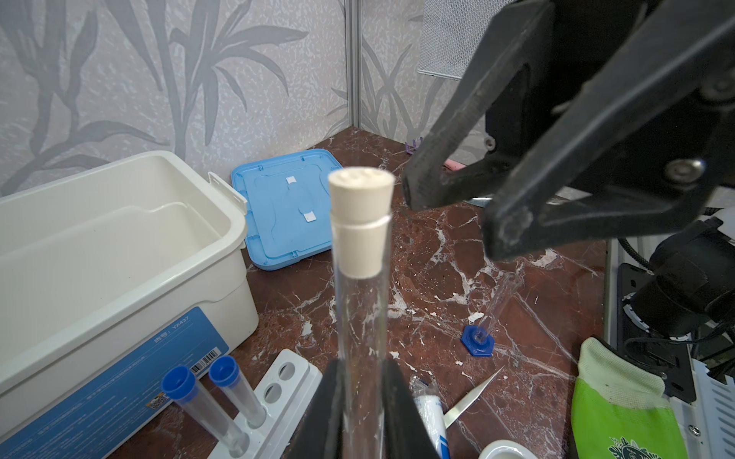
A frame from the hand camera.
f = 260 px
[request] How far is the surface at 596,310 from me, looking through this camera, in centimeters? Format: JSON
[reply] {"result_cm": 39}
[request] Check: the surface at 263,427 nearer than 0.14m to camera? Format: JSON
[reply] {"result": false}
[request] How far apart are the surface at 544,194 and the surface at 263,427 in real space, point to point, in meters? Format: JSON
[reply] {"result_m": 0.29}
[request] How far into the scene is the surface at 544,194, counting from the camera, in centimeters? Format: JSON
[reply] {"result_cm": 6}
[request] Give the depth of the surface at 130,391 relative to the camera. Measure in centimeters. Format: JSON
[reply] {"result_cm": 23}
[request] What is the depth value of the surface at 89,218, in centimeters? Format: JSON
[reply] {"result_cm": 32}
